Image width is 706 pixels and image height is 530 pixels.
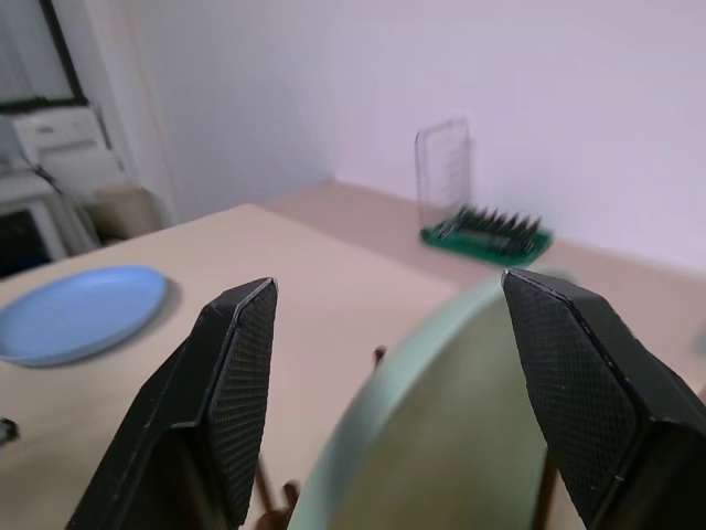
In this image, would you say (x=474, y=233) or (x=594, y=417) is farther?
(x=474, y=233)

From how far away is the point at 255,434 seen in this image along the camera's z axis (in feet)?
0.25

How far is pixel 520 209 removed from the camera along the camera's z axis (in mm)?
607

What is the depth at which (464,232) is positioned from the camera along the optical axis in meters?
0.60

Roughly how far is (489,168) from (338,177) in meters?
0.34

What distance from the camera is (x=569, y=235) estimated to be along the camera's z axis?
568mm

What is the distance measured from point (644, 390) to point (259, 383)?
0.06 m

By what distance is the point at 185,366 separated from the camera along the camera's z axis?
0.07 metres

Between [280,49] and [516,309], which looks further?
[280,49]

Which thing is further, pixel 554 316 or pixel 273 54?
pixel 273 54

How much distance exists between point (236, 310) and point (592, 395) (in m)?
0.06

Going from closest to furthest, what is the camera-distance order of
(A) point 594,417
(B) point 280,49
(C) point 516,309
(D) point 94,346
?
(A) point 594,417, (C) point 516,309, (D) point 94,346, (B) point 280,49

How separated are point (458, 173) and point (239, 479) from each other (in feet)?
2.09

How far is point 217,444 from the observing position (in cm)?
6.2

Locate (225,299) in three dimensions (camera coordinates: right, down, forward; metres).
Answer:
(-0.023, 0.007, 0.081)

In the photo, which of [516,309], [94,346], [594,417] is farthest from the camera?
[94,346]

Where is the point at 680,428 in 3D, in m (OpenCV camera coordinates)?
(0.042, 0.021, 0.055)

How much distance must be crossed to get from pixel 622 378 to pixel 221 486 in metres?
0.06

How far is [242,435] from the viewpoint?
0.232ft

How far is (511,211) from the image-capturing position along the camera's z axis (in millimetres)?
618

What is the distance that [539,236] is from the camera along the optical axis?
0.58 meters

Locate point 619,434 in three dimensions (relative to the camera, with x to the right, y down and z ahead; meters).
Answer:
(0.038, 0.024, 0.060)

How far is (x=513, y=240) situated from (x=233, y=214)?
520 millimetres
